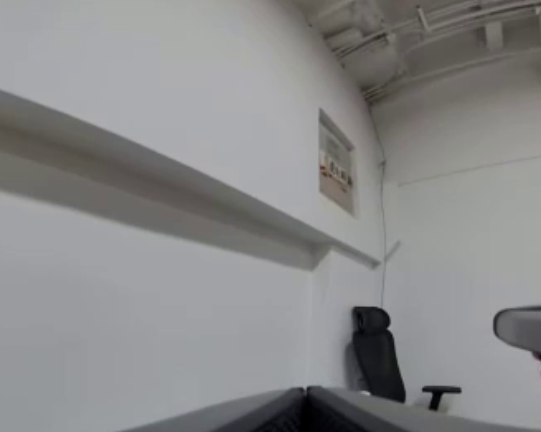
The spot at pixel (343, 281) sits 1.31 m from the camera.
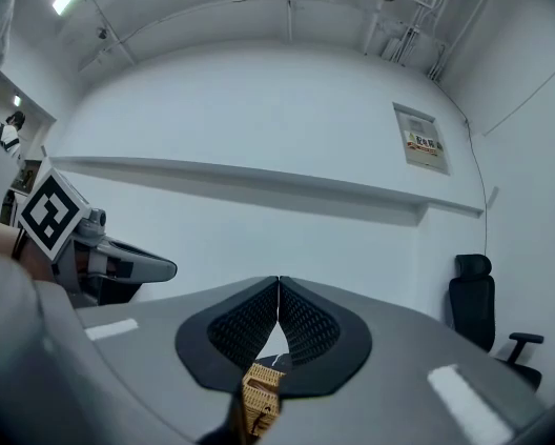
The spot at pixel (394, 176) sits 0.74 m from the camera.
